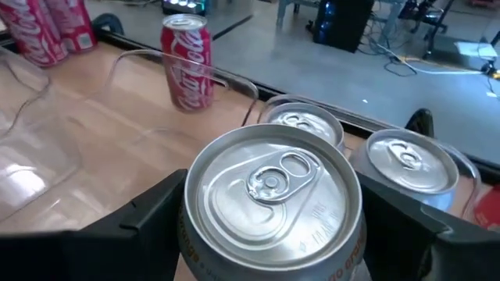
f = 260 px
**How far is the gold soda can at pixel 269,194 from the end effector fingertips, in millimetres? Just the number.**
30

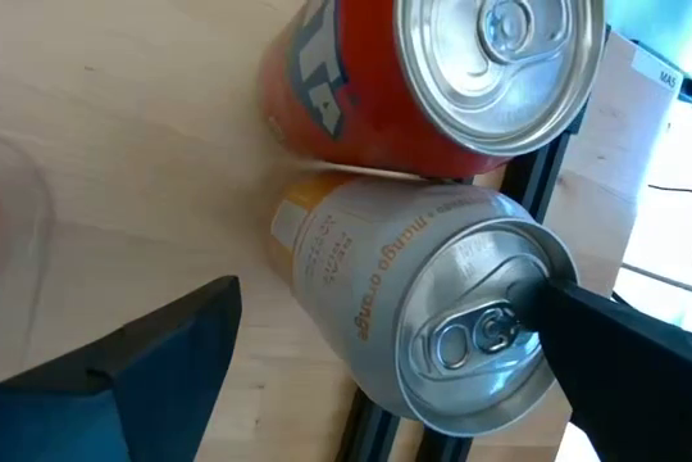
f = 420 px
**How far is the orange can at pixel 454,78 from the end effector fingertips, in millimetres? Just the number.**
56

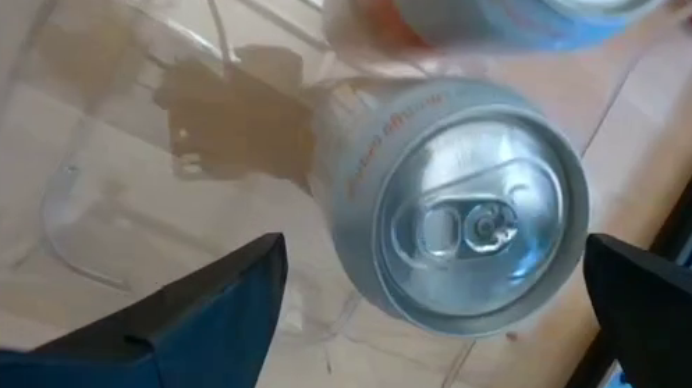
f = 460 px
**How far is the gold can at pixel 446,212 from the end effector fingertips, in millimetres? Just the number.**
11

